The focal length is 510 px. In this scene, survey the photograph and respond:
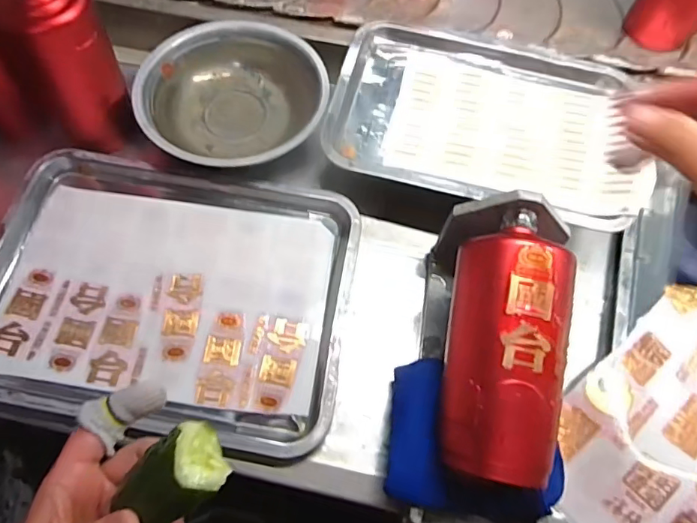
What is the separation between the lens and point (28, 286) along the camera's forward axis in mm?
463

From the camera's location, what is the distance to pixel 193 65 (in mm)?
574

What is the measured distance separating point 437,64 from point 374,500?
1.451 feet

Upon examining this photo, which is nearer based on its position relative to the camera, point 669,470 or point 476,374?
point 476,374

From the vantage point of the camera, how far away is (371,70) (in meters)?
0.555

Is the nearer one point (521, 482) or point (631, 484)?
point (521, 482)

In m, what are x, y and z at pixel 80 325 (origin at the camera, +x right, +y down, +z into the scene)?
(-0.250, 0.059, 0.455)

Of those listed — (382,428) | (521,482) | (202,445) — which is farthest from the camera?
(382,428)

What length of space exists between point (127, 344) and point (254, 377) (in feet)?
0.399

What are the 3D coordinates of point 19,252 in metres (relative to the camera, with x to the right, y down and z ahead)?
(-0.323, -0.009, 0.471)

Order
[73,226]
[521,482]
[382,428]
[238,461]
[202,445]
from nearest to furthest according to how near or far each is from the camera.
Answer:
[202,445] < [521,482] < [238,461] < [382,428] < [73,226]

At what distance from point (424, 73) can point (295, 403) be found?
0.371 meters

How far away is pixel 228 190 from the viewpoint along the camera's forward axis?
0.527 meters

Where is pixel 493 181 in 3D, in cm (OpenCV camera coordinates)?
(13.9, -7.8, 50.7)

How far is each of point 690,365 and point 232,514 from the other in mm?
463

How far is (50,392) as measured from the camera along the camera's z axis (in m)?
0.415

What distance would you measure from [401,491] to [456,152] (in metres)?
0.299

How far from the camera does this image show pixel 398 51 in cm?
57.0

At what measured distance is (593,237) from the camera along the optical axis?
1.870 ft

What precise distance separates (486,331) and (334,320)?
14.3cm

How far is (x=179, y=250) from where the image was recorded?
498 millimetres

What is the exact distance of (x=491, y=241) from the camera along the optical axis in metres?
0.399
